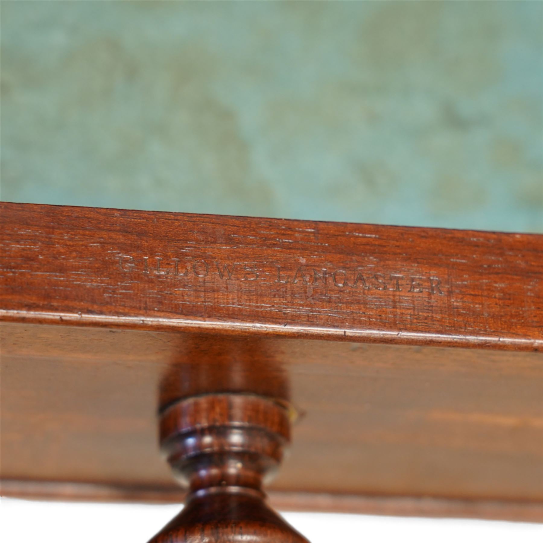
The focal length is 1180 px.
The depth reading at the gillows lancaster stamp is 0.189m.
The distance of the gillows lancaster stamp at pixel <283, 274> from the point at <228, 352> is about 0.017m.
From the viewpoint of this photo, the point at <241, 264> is 0.189m away.
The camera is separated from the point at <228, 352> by 0.195m.
